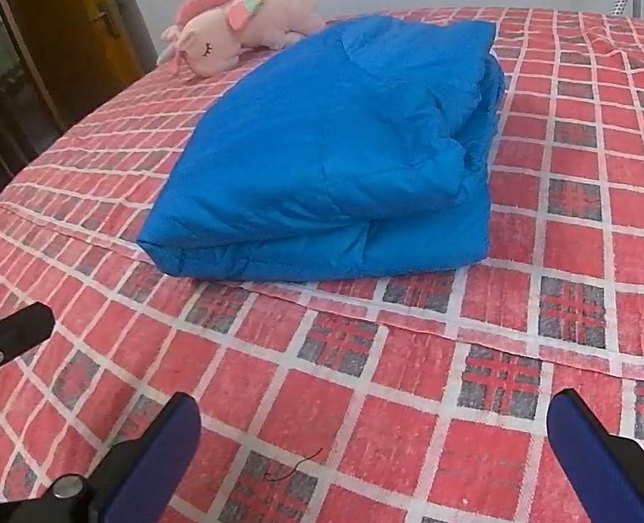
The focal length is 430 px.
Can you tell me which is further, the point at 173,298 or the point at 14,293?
the point at 14,293

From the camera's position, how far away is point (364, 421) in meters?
0.21

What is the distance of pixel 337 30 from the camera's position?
1.136 ft

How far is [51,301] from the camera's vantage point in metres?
0.36

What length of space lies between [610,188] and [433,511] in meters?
0.26

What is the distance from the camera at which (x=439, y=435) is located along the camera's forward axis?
0.622 feet

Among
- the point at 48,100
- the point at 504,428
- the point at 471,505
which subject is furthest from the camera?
the point at 48,100

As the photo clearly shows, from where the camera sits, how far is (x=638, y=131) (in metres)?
0.31

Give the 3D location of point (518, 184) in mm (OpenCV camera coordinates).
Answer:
(148, -60, 299)

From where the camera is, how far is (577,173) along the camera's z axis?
29.1cm

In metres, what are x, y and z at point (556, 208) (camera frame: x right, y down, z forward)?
(0.165, -0.039, 0.271)

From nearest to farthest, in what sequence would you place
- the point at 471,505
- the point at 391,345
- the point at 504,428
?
the point at 471,505
the point at 504,428
the point at 391,345

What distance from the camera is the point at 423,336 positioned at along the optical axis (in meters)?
0.23

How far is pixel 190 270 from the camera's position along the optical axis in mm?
291

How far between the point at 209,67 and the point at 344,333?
64.1 centimetres

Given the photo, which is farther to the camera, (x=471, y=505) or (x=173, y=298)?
(x=173, y=298)

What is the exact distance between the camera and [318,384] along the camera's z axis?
22.8 centimetres

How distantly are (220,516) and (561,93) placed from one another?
0.48 m

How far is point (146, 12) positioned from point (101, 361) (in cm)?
188.4

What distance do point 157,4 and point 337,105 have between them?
1.80 m

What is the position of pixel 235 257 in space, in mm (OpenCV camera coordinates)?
(-56, -2, 277)

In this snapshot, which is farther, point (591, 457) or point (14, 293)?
point (14, 293)

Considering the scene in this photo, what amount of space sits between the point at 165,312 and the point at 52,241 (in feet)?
0.85
